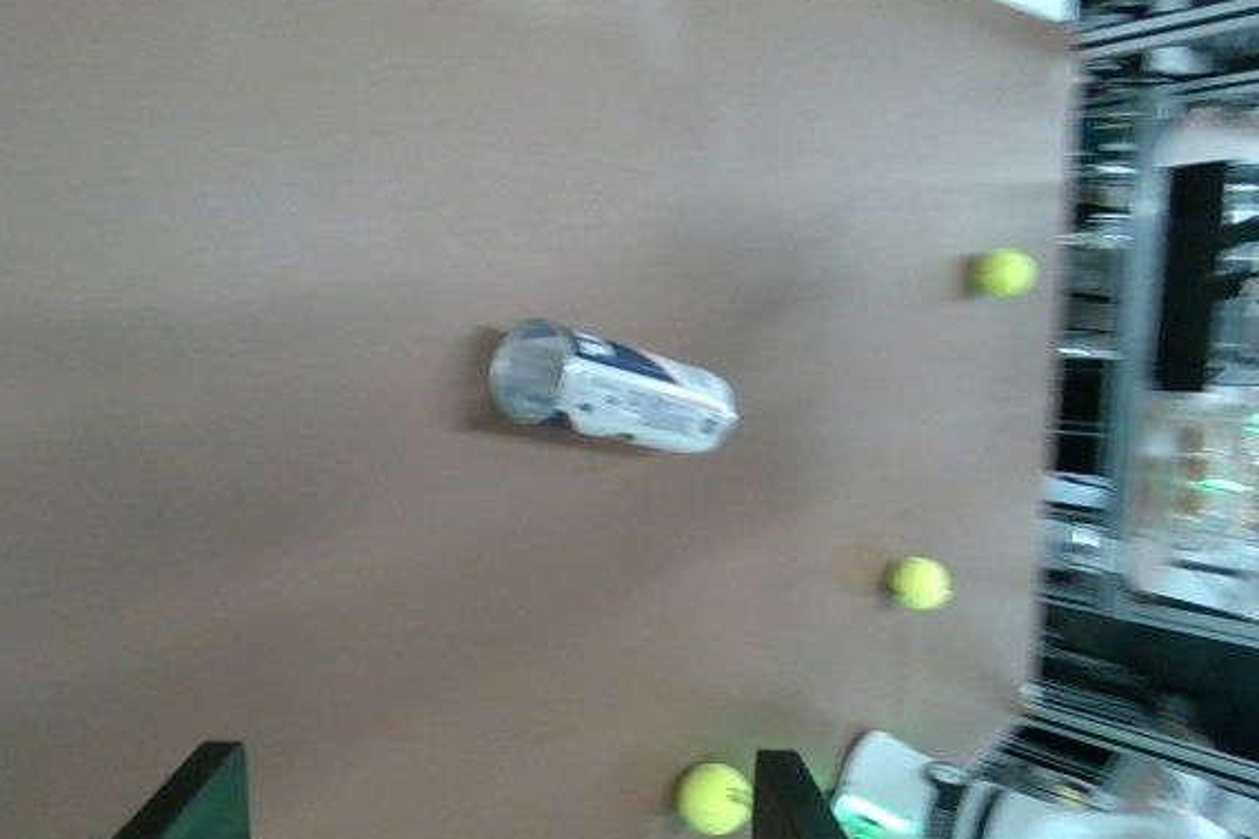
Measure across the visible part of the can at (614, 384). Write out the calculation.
Actual size ≈ 7.2 cm
Edge pixels: (605, 436), (622, 345)
Apparent size = sqrt((622 - 605)^2 + (436 - 345)^2) = 93 px
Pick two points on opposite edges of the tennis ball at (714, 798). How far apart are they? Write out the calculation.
Actual size ≈ 6.6 cm
Edge pixels: (714, 764), (714, 835)
Apparent size = 835 - 764 = 71 px
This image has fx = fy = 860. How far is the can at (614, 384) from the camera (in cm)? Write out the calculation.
Distance = focal length * actual size / apparent size = 860 * 7.2 / 93 = 66.6 cm
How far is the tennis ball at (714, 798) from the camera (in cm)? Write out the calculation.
Distance = focal length * actual size / apparent size = 860 * 6.6 / 71 = 79.9 cm
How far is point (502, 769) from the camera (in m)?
0.689
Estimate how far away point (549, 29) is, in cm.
63.2
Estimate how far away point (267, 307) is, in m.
0.510
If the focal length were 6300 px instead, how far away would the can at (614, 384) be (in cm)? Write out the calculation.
Distance = focal length * actual size / apparent size = 6300 * 7.2 / 93 = 487.7 cm
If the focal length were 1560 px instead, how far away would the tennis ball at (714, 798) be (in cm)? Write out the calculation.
Distance = focal length * actual size / apparent size = 1560 * 6.6 / 71 = 145.0 cm
